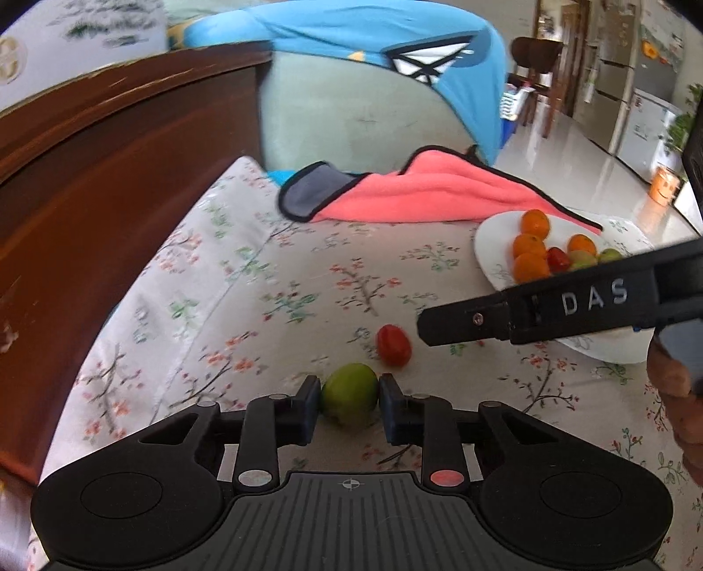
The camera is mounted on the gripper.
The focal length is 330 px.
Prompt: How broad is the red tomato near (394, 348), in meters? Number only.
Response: 0.020

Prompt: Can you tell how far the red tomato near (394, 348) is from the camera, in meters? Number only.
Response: 0.185

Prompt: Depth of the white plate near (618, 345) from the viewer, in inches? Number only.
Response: 7.4

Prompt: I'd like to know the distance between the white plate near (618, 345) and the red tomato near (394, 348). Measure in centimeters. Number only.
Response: 17.9

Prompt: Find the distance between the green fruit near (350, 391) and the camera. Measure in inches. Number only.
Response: 5.5

